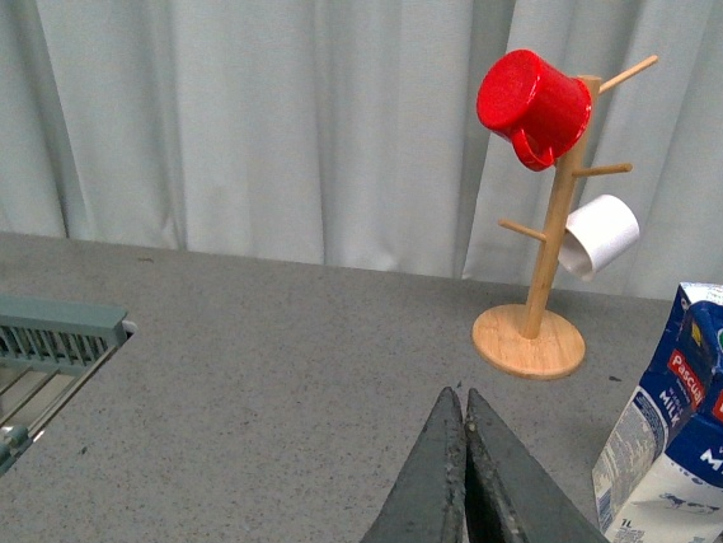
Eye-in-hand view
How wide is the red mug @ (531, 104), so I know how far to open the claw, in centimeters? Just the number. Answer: 6.7
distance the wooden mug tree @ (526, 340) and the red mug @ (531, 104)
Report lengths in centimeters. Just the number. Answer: 27.8
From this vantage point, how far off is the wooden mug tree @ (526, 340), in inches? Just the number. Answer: 23.1
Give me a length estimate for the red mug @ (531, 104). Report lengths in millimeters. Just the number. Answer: 94
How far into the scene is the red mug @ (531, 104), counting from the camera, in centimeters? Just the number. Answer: 38.9
